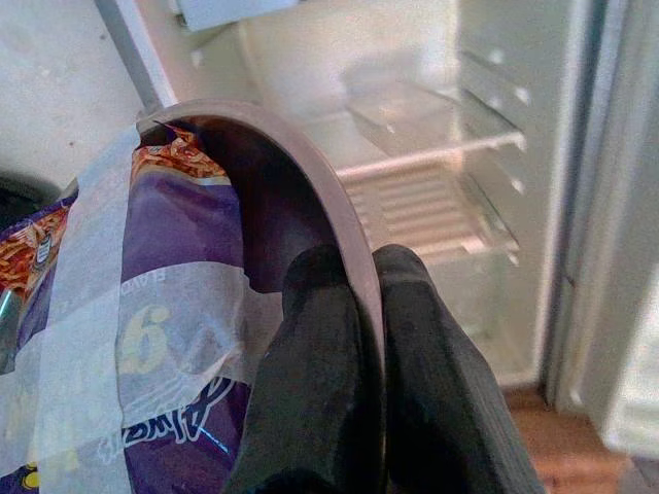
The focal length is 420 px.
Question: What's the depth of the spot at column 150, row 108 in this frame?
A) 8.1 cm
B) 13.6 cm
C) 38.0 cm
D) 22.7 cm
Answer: C

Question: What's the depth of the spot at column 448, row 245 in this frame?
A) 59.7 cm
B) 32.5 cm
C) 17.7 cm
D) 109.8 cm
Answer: A

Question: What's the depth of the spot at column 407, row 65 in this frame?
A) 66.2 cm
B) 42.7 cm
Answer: A

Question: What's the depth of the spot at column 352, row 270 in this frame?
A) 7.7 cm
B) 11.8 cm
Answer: A

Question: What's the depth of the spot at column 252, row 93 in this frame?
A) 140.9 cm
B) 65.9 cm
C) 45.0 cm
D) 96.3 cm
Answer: B

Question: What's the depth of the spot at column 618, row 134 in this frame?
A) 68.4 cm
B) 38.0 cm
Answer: B

